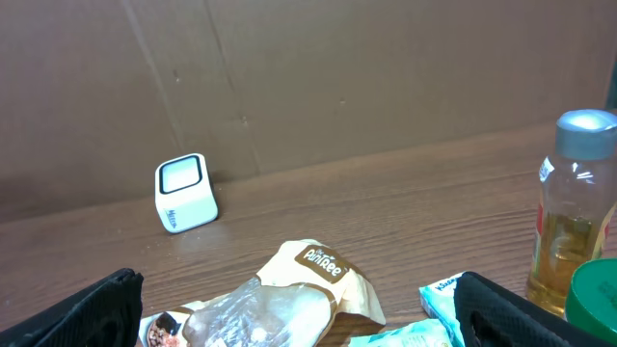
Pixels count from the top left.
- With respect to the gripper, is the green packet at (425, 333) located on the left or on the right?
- right
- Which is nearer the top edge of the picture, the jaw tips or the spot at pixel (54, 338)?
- the jaw tips
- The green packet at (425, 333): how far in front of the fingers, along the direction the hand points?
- approximately 9.2cm
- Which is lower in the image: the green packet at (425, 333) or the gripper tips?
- the green packet at (425, 333)
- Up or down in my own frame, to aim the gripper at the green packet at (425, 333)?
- down
